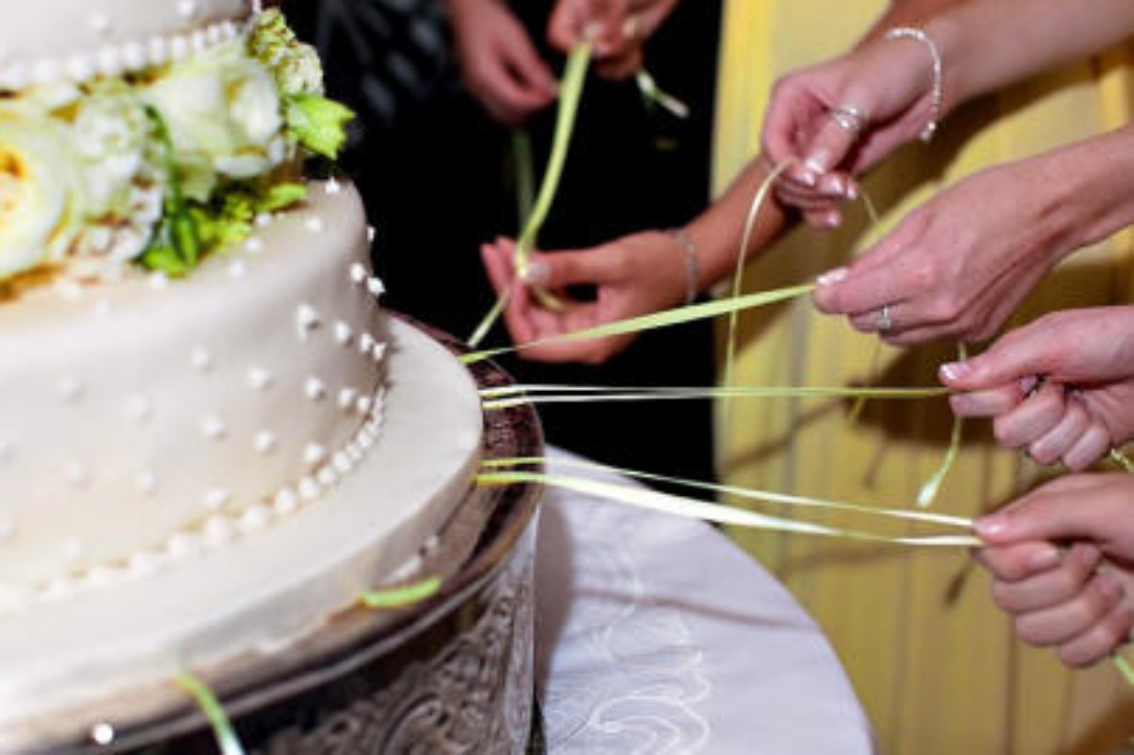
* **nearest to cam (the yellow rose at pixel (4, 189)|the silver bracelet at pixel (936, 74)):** The yellow rose
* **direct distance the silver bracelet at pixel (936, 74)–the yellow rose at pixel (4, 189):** 25.0 inches
